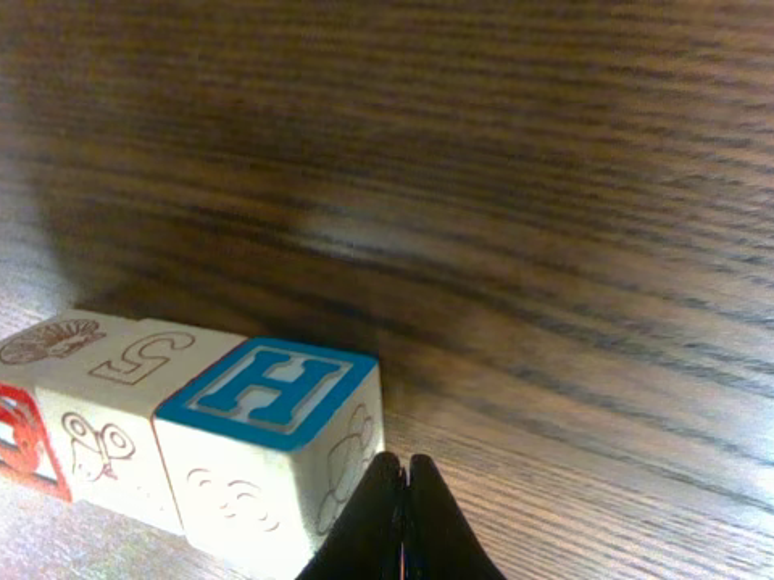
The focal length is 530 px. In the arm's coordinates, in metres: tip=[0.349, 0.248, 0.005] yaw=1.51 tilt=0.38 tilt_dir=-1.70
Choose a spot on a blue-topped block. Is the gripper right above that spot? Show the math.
Blue-topped block: at (263, 400)
Where the gripper would land: (424, 435)
Error right in the picture ≈ -0.023 m
Error up in the picture ≈ 0.016 m
Picture right, in the arm's axes = (cos(yaw), sin(yaw)) = (cos(1.51), sin(1.51)) = (0.061, 0.998)
Picture up, in the arm's axes = (-sin(yaw), cos(yaw)) = (-0.998, 0.061)
Move = error right × picture right + error up × picture up = -0.023 × (0.061, 0.998) + 0.016 × (-0.998, 0.061) = (-0.017, -0.022) m
Goal = tip + move = (0.349, 0.248) + (-0.017, -0.022) = (0.332, 0.226) m
Distance to move = √((-0.017)² + (-0.022)²) = 0.028 m
Lined up (within 0.02 m)? 0.028 ≥ 0.02, so no
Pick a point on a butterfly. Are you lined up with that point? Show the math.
Butterfly: at (102, 445)
Where the gripper would land: (424, 435)
Error right in the picture ≈ -0.054 m
Error up in the picture ≈ 0.004 m
Picture right, in the arm's axes = (cos(yaw), sin(yaw)) = (cos(1.51), sin(1.51)) = (0.061, 0.998)
Picture up, in the arm's axes = (-sin(yaw), cos(yaw)) = (-0.998, 0.061)
Move = error right × picture right + error up × picture up = -0.054 × (0.061, 0.998) + 0.004 × (-0.998, 0.061) = (-0.007, -0.054) m
Goal = tip + move = (0.349, 0.248) + (-0.007, -0.054) = (0.342, 0.194) m
Distance to move = √((-0.007)² + (-0.054)²) = 0.054 m
Lined up (within 0.02 m)? 0.054 ≥ 0.02, so no
